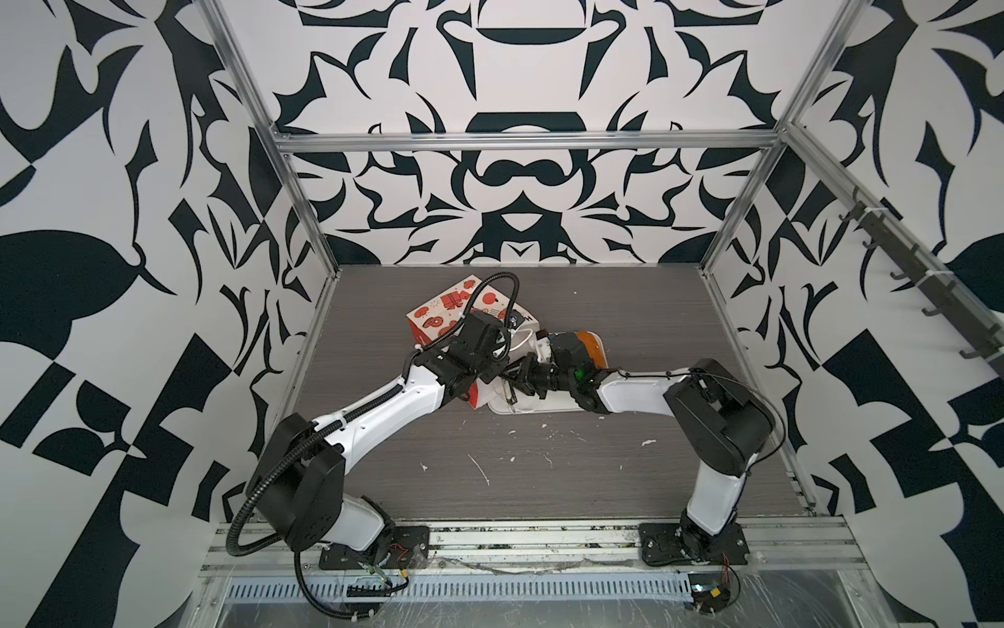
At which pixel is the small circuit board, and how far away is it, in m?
(706, 589), 0.719 m
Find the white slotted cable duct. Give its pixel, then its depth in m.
(460, 586), 0.714 m
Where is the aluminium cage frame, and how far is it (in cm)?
(777, 137), 93.4 cm
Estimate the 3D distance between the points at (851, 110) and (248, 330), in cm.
132.1
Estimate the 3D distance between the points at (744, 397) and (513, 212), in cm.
76.4
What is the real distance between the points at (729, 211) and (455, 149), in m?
0.78
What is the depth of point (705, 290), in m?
1.21
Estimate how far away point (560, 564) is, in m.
0.73
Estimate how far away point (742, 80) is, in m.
0.86
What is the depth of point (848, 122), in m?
0.78
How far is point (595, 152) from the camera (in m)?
1.00
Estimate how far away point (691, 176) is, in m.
1.05
